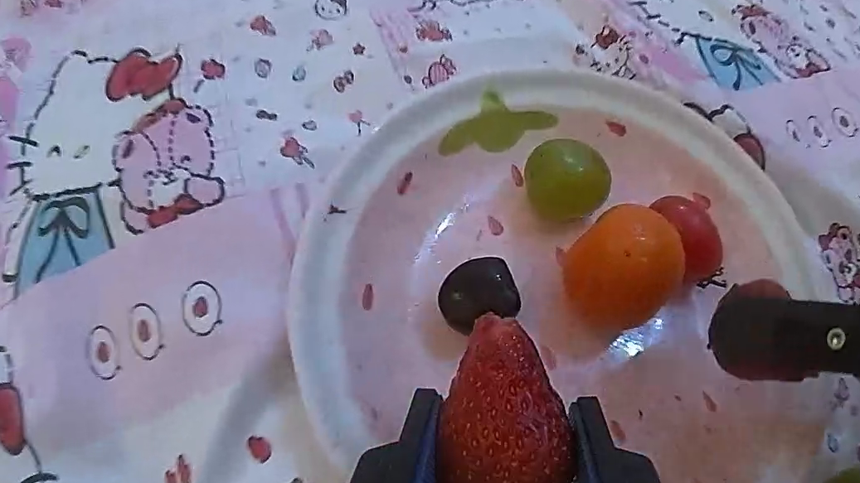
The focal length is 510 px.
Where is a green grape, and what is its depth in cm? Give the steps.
Position in the image: (566, 178)
Opposite edges: (524, 181), (611, 181)
Apparent size = 611 − 524 = 87 px
Actual size ≈ 3.2 cm
Depth = focal length × actual size / apparent size = 510 × 3.2 / 87 = 18.8 cm
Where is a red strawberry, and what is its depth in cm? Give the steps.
Position in the image: (505, 421)
Opposite edges: (440, 417), (566, 417)
Apparent size = 566 − 440 = 126 px
Actual size ≈ 2.6 cm
Depth = focal length × actual size / apparent size = 510 × 2.6 / 126 = 10.5 cm
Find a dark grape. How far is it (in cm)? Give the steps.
Position in the image: (478, 292)
Opposite edges: (438, 309), (513, 280)
Apparent size = √((513 − 438)² + (309 − 280)²) = 80 px
Actual size ≈ 2.6 cm
Depth = focal length × actual size / apparent size = 510 × 2.6 / 80 = 16.6 cm
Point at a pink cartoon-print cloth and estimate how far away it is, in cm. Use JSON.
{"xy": [85, 162], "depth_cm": 14.8}
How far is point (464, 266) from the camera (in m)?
0.167
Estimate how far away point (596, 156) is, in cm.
18.4
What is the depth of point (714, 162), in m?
0.204
